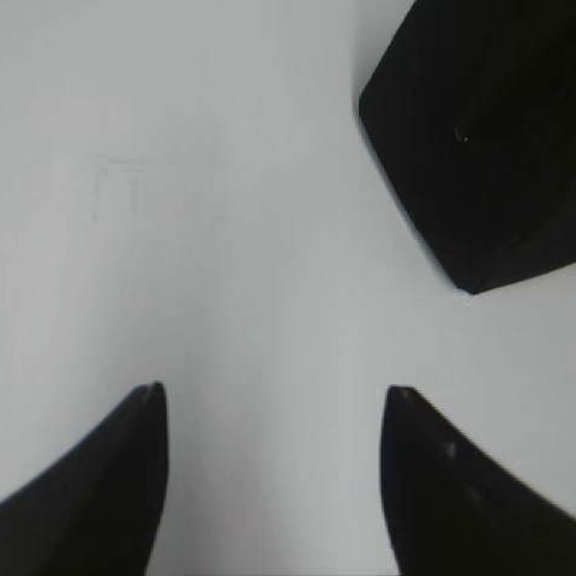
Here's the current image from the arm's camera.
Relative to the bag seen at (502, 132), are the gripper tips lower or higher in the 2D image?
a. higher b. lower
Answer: b
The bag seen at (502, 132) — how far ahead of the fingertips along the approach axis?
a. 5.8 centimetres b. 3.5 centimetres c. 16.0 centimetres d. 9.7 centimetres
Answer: c
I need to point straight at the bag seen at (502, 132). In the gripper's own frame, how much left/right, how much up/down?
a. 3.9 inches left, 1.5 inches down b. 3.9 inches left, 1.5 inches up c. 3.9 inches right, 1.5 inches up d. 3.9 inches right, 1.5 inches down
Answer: c
